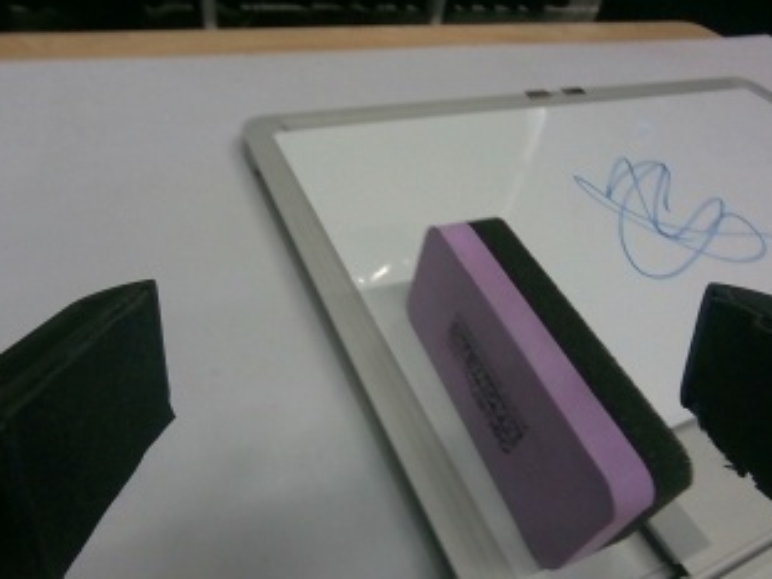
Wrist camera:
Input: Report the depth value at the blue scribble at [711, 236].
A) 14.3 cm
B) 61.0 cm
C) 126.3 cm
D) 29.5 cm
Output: D
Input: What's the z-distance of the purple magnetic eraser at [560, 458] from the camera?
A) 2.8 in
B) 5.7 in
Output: B
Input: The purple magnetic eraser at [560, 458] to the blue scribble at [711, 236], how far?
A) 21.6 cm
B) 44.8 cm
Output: A
